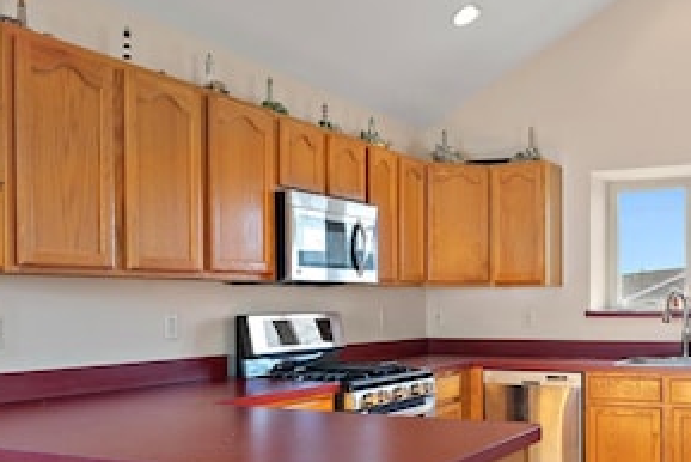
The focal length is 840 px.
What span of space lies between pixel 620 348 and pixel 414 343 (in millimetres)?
1322

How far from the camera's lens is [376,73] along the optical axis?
462 centimetres

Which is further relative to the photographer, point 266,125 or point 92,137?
point 266,125

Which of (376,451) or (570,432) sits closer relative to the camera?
(376,451)

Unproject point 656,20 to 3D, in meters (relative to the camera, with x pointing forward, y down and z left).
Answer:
(4.78, -1.21, -1.80)

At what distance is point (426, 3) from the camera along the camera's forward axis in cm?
420

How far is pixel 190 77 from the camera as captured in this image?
146 inches

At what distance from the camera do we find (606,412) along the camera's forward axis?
4277 millimetres

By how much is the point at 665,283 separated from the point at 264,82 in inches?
102

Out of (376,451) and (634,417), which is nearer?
(376,451)

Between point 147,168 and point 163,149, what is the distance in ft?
0.38

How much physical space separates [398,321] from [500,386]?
862mm

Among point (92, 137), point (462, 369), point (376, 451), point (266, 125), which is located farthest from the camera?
point (462, 369)

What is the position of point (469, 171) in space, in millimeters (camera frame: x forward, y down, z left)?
(4983, -350, -745)

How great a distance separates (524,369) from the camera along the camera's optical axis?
4.55 meters

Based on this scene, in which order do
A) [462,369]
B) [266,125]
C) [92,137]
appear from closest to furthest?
[92,137] → [266,125] → [462,369]

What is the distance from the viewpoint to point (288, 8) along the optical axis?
3816 millimetres

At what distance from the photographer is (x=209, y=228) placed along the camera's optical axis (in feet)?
11.1

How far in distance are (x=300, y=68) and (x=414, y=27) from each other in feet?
2.04

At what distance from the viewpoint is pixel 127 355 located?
11.3 feet

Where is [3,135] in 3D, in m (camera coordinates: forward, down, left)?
(2.66, -0.27, 0.98)

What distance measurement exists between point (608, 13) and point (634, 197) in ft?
3.60

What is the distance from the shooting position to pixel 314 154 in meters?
4.05
